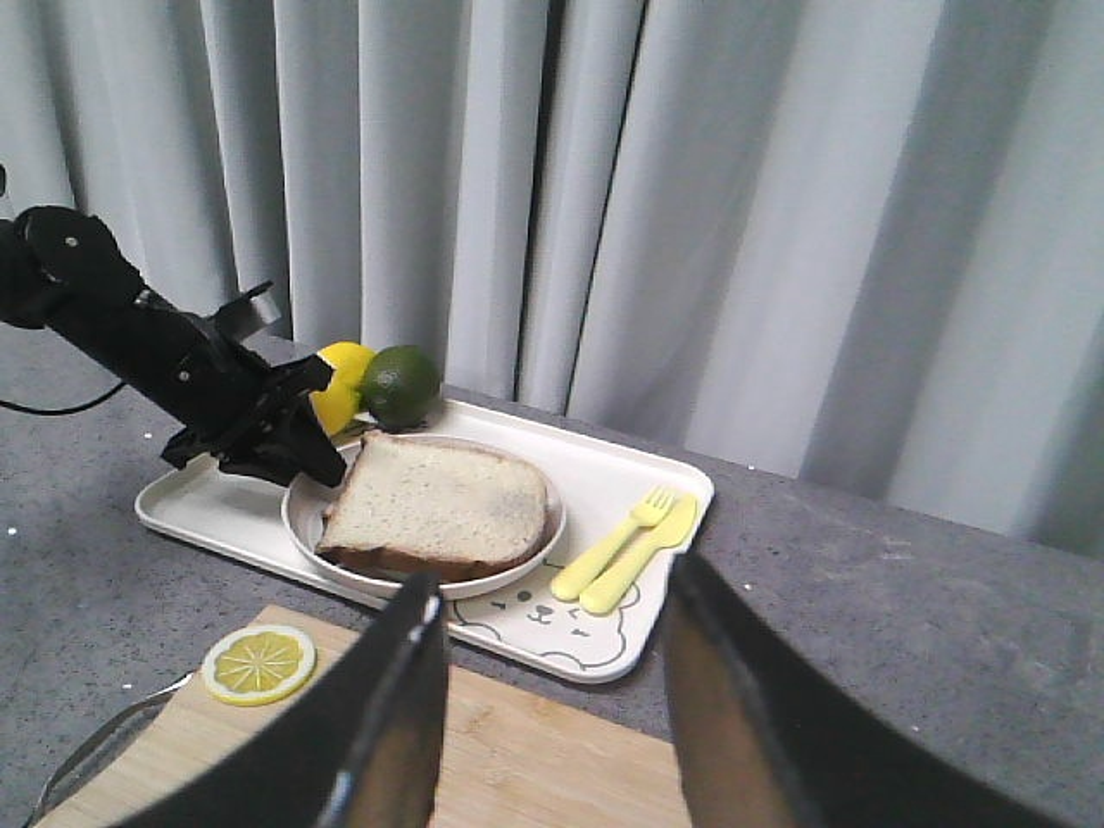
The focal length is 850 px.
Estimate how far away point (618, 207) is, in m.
0.70
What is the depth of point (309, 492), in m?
0.60
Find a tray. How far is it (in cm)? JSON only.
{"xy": [204, 508], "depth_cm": 61.6}
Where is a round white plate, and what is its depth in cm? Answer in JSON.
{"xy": [307, 499], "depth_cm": 59.9}
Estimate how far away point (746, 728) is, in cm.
7.3
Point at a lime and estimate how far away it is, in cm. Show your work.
Position in the image: (401, 388)
Edges: (374, 416), (426, 356)
Size in pixels = sqrt((426 - 374)^2 + (416 - 356)^2) = 79 px
True size: about 6.8 cm
Distance = focal length * true size / size in pixels = 850 * 6.8 / 79 = 73.2 cm
